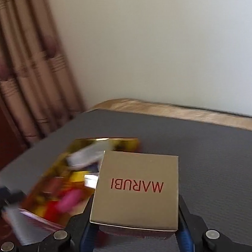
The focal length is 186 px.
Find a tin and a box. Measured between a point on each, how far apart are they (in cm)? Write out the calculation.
Tin: at (41, 187), depth ≈ 36.3 cm
Box: at (136, 190), depth ≈ 9.9 cm
Offset across the image ≈ 21.7 cm
Depth offset = 36.3 − 9.9 = 26.4 cm
Total distance = √(offset across the image² + depth offset²) = √(21.7² + 26.4²) = 34.2 cm
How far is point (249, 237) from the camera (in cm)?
21.1
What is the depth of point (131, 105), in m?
0.661
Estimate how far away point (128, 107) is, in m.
0.651
